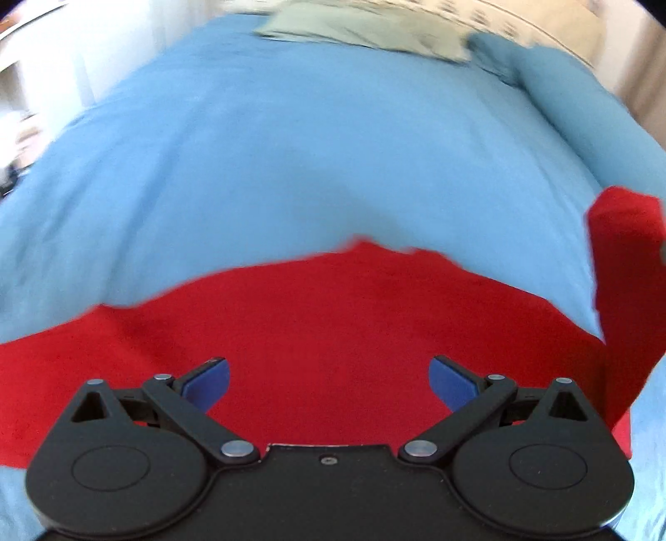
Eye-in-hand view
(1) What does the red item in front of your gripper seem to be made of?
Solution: Soft fabric
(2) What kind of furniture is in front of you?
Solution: A bed
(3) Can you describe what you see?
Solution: A red piece of fabric lies across a bed with blue bedding, with a pale green pillow or cloth near the cream headboard and my black gripper fingers in the foreground.
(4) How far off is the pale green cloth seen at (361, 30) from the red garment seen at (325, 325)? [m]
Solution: 0.909 m
